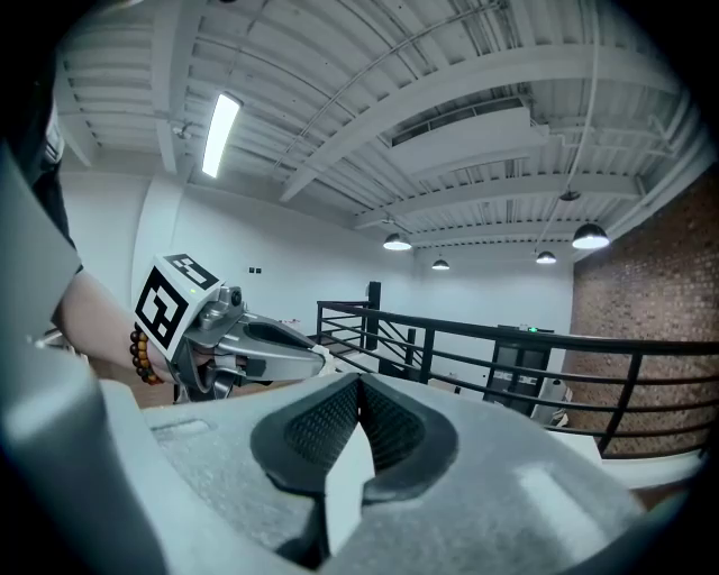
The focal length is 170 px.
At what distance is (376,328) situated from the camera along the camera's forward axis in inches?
117.20

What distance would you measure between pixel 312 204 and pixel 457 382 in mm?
3857

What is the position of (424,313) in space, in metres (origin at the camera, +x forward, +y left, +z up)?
(6.662, -2.647, -0.995)

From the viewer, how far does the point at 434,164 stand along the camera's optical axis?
168.9 cm

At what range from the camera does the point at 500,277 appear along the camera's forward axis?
492.8 centimetres

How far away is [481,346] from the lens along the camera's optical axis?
531.3 cm

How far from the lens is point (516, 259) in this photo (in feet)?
14.94

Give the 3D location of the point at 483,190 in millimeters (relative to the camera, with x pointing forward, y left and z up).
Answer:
(2191, -2039, 1630)

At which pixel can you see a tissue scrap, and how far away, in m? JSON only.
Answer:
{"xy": [320, 353], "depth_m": 0.183}

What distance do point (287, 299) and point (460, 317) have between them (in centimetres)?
589.5

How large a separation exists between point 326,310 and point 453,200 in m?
3.33

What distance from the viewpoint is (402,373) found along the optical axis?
427.5 centimetres

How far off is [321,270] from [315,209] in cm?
135.4

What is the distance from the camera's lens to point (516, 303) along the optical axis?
4.59 m

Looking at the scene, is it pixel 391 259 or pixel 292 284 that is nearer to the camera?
pixel 292 284

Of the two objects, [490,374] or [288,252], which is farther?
[490,374]

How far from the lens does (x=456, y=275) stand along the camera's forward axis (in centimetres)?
592.0

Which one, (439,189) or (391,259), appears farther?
(391,259)
